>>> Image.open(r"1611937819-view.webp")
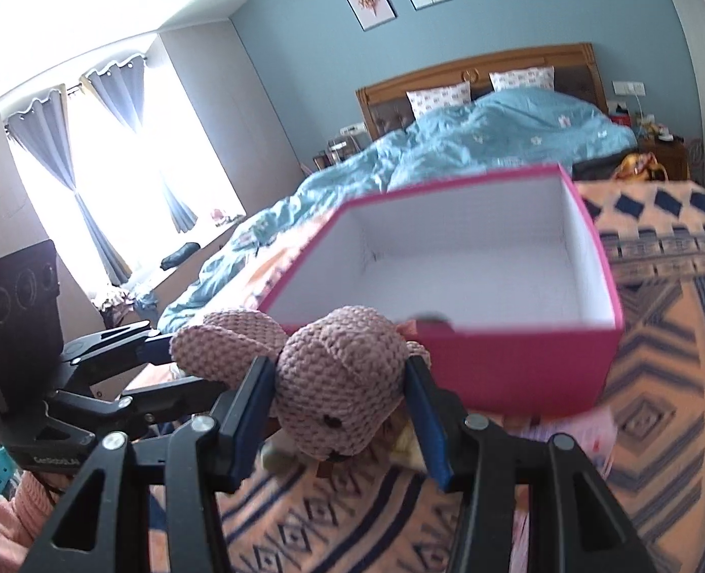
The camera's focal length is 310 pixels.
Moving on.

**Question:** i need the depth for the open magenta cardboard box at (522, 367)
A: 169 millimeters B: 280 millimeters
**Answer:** A

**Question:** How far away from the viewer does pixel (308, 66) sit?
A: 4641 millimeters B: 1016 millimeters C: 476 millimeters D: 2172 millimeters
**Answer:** D

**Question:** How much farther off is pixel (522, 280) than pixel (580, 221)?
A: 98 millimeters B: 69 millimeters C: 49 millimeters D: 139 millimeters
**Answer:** A

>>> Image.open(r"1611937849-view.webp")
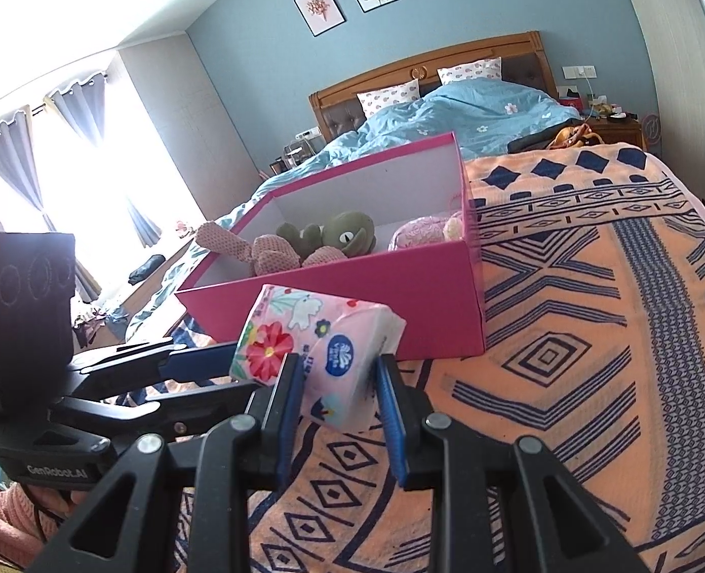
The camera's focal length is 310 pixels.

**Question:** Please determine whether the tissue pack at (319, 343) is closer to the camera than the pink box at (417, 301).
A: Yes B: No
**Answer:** A

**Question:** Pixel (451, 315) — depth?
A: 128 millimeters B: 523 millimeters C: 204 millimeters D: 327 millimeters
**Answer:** C

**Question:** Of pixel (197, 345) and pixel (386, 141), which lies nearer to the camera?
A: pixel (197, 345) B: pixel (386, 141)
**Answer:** A

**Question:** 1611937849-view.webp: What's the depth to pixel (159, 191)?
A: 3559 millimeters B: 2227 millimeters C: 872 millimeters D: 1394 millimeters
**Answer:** B

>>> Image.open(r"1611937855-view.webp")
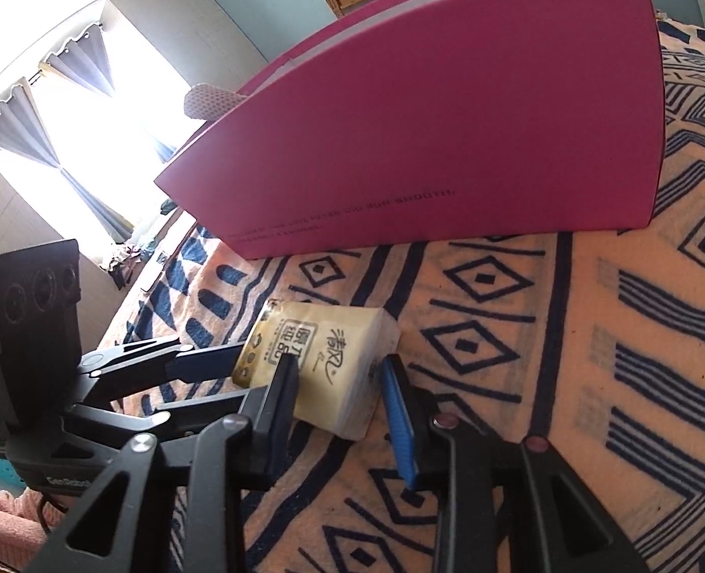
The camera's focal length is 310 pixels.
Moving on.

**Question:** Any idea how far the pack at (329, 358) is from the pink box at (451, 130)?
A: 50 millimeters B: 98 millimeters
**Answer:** B

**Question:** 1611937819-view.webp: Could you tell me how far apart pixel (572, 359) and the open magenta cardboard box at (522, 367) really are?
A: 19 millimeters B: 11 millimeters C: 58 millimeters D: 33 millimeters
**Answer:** D

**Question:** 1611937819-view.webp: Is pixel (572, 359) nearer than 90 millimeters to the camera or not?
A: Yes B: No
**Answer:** B

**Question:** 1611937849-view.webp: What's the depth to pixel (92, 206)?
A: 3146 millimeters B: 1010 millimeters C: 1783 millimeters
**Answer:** C

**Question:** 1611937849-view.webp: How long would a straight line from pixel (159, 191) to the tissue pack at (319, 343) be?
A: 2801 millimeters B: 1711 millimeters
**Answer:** A

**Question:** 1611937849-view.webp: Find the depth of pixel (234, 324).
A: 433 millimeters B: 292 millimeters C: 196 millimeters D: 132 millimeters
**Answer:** B

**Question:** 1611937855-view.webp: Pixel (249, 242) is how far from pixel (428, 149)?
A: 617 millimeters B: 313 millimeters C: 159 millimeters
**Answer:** C

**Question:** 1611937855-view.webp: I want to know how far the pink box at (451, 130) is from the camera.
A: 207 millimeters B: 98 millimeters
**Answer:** B

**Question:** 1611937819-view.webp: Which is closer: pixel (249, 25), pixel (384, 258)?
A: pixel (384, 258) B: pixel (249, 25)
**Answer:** A

